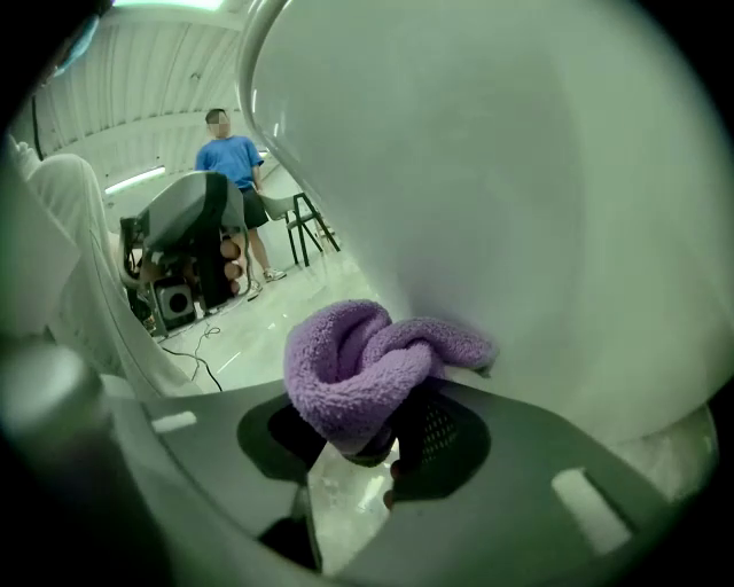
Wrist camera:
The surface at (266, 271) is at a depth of 162 centimeters.
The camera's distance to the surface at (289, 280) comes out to 133 centimeters.
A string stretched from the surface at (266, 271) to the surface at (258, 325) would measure 106 centimeters.
